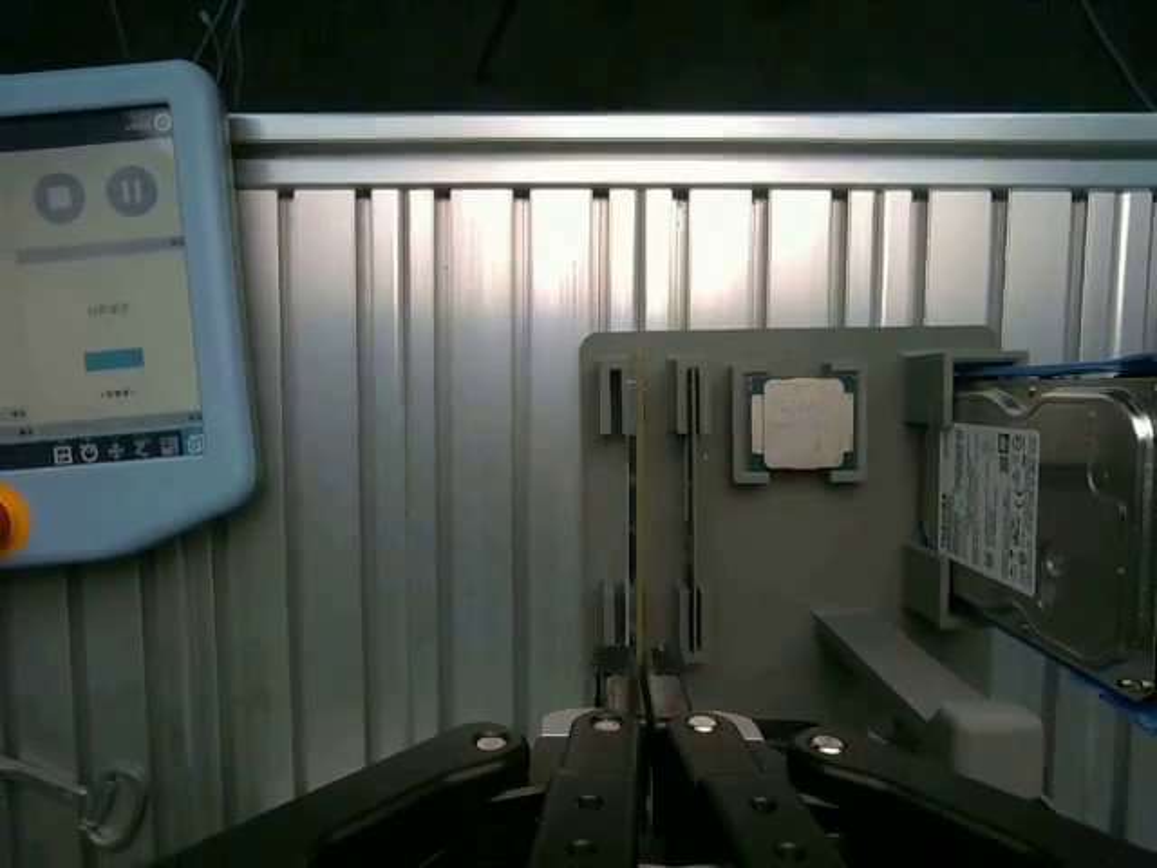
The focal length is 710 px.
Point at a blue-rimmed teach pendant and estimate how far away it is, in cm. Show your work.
Pixel: (109, 306)
Endpoints: (129, 66), (129, 552)
Size in pixels = 552 - 66 = 486 px
Real size ≈ 22.6 cm
Distance = focal length · real size / size in pixels = 710 · 22.6 / 486 = 33.0 cm
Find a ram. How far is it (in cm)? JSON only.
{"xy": [637, 527], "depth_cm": 35.7}
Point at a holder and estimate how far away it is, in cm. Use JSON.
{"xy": [798, 579], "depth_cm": 35.9}
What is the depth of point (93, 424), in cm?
33.4
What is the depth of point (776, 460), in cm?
34.3
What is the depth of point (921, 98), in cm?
113.6
